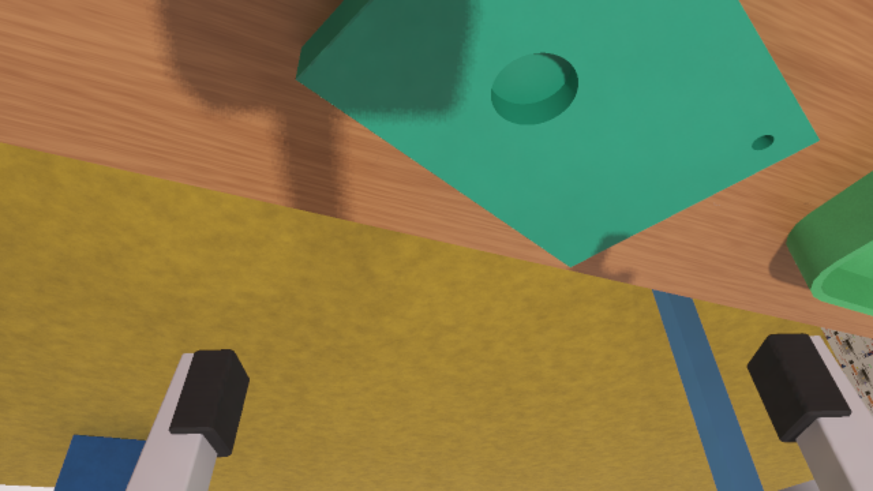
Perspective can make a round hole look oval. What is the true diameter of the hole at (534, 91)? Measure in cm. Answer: 2.2 cm
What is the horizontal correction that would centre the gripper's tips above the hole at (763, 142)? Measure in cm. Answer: 8.4 cm
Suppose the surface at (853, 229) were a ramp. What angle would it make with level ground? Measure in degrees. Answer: 90°
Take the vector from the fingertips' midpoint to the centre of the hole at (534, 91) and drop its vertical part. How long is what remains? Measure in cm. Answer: 2.0 cm
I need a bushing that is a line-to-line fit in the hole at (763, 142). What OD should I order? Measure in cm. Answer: 0.6 cm
